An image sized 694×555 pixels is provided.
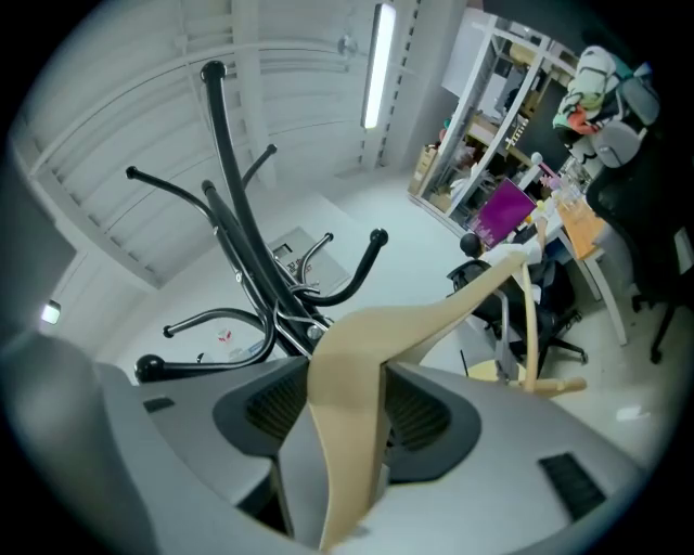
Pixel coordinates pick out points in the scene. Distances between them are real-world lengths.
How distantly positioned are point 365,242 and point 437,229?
1.068 metres

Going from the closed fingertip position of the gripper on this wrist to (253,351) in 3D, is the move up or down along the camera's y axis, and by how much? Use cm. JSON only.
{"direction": "down", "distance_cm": 22.4}

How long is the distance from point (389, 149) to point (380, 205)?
1.372 m

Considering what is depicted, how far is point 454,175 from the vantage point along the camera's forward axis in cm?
186.0

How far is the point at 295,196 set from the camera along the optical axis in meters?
1.416

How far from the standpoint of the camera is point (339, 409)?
0.272ft

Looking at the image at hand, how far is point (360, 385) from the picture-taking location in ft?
0.303

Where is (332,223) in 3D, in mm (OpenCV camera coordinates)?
(-118, -405, 1289)

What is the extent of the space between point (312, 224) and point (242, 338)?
0.957m

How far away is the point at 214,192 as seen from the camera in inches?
9.81

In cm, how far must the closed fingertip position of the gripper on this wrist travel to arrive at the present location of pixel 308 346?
3.9

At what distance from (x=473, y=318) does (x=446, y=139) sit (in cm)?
171.3

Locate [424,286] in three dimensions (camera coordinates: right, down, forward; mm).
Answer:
(570, 95, 1137)

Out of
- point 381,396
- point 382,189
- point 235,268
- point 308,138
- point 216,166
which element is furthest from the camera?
point 382,189

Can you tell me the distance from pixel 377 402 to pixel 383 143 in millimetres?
3164

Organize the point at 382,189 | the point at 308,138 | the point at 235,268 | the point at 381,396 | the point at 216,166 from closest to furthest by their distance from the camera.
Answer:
1. the point at 381,396
2. the point at 235,268
3. the point at 216,166
4. the point at 308,138
5. the point at 382,189

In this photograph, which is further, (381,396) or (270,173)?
(270,173)

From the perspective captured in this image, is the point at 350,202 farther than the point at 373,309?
Yes

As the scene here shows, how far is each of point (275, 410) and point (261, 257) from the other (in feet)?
0.386

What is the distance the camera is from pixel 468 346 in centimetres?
93.6

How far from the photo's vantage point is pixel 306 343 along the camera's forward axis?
0.135m

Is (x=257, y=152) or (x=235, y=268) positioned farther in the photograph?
(x=257, y=152)

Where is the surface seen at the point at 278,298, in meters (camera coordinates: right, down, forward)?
(-0.064, 0.023, 0.144)

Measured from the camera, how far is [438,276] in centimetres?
120.4

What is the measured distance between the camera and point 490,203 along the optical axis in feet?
3.722

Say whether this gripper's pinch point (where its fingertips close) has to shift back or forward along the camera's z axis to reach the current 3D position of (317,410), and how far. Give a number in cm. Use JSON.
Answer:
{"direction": "back", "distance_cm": 2.4}

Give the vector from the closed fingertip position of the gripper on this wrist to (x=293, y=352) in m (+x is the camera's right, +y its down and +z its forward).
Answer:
(-0.042, 0.020, 0.032)
